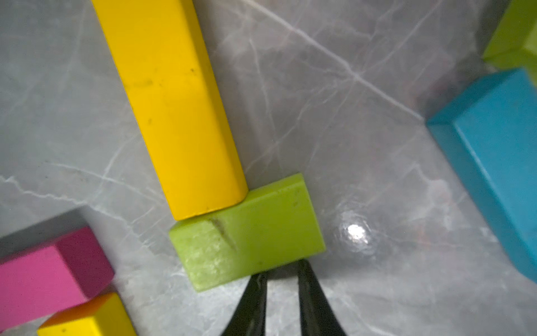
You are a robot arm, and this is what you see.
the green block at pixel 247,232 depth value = 77 mm
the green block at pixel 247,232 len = 59 mm
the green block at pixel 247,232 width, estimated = 30 mm
